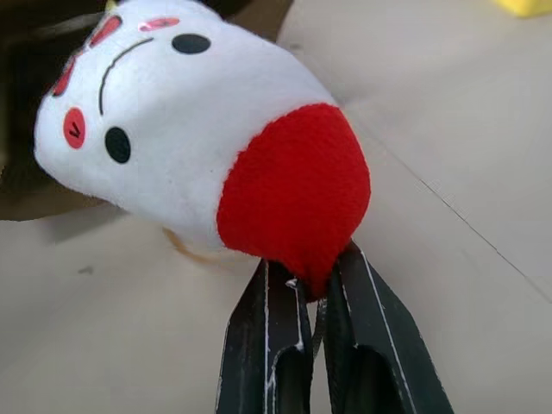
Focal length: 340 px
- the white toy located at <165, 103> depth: 7.9 cm.
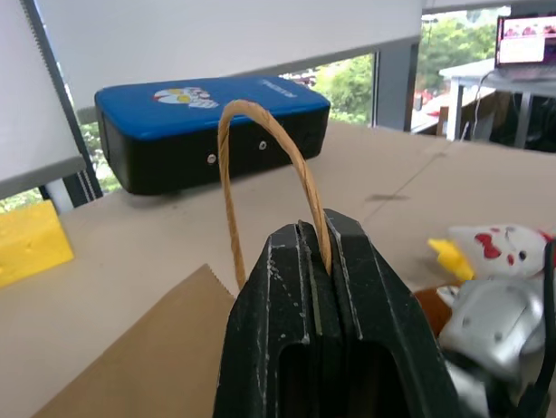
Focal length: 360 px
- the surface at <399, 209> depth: 46.8 cm.
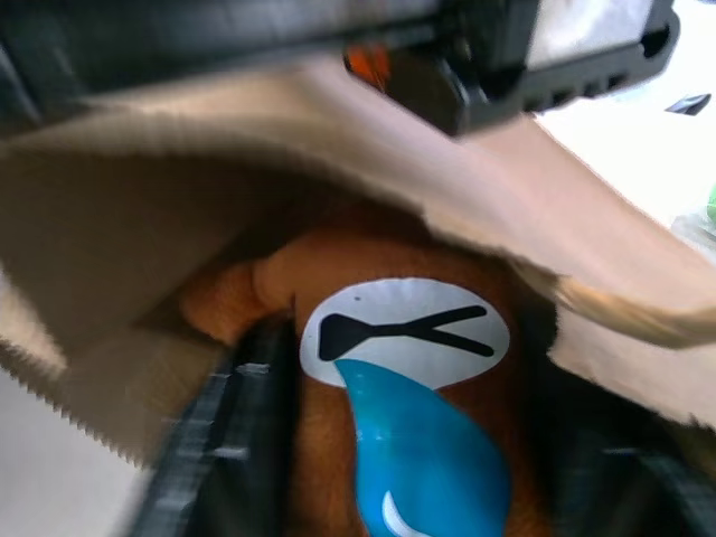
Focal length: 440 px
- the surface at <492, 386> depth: 7.1 cm.
